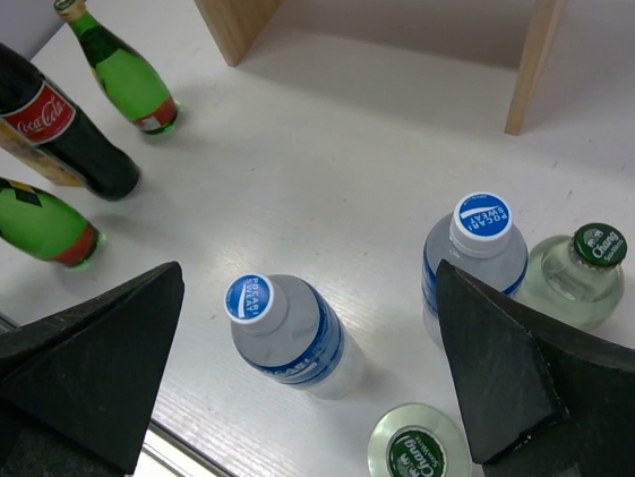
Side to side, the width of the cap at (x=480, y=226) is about 0.029 metres.
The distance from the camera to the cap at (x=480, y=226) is 0.226 metres.
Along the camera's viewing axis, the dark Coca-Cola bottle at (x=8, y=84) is 0.401 metres out.
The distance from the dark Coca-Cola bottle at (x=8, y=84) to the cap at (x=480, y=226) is 0.425 metres.
